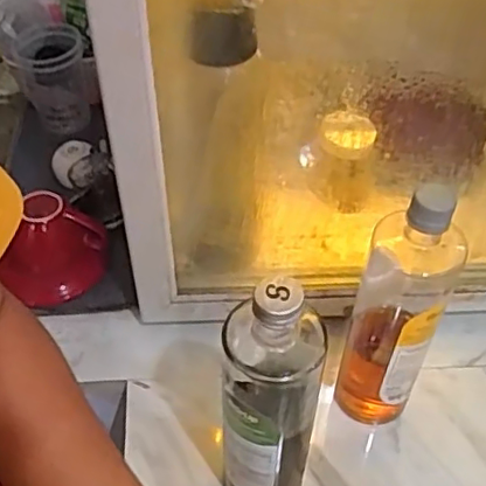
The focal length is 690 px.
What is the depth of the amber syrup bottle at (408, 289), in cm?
59.5
